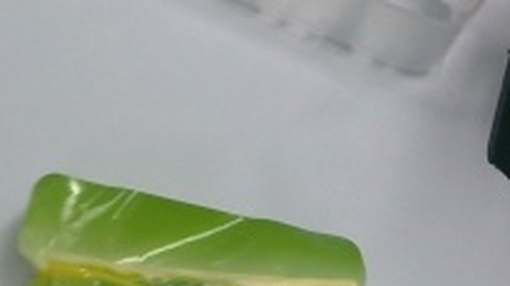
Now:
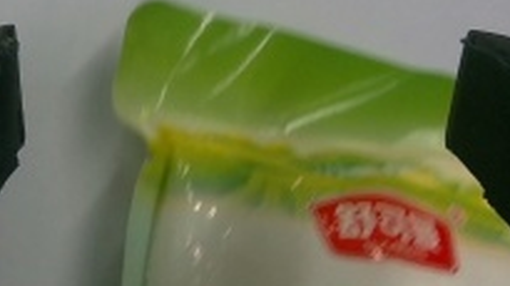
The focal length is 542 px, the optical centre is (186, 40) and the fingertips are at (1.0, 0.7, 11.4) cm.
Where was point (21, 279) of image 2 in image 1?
out of view
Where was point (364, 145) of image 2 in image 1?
[195, 272]
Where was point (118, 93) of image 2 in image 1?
[22, 239]
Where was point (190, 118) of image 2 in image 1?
[71, 254]
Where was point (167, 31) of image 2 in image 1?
[58, 194]
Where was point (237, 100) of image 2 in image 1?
[106, 241]
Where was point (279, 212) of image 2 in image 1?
out of view
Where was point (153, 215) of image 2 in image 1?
out of view
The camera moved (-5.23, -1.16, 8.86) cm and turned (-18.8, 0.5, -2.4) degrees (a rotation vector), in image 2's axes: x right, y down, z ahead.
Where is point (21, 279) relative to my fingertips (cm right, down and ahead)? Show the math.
In image 1: out of view, so can't triangulate
Depth by eye ≈ 13.9 cm
Right of the camera = (x - centre x) * depth / focal length = (21 - 186) * 13.9 / 542 = -4.2 cm
Down from the camera = (y - centre y) * depth / focal length = (279 - 40) * 13.9 / 542 = 6.1 cm
From the fingertips = (right, down, depth) - fingertips = (-4.2, 6.1, 13.9) - (1.0, 0.7, 11.4) = (-5.2, 5.4, 2.5) cm
Between the fingers? no
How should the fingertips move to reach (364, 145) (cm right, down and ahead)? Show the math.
In image 1: (195, 272)
Lens distortion: small
Corrected for the turn = (195, 272) rotated by (18.8, -0.5, 2.4) degrees = (184, 82)
Parallax in x = 184 - 364 = -180 px
Pixels from centre = 184 - 186 = -2 px
Depth = (focal length * move right - pixels from centre * move ahead) / parallax = (542 * (-5.23) - (-2) * 8.86) / (-180) = (-2834.66 - (-17.72)) / (-180) = -2816.94 / (-180) = 15.6 cm
Right of the camera = (x - centre x) * depth / focal length = (364 - 186) * 15.6 / 542 = 5.1 cm
Down from the camera = (y - centre y) * depth / focal length = (145 - 40) * 15.6 / 542 = 3.0 cm
From the fingertips = (right, down, depth) - fingertips = (5.1, 3.0, 15.6) - (1.0, 0.7, 11.4) = (4.1, 2.3, 4.2) cm
Between the fingers? no
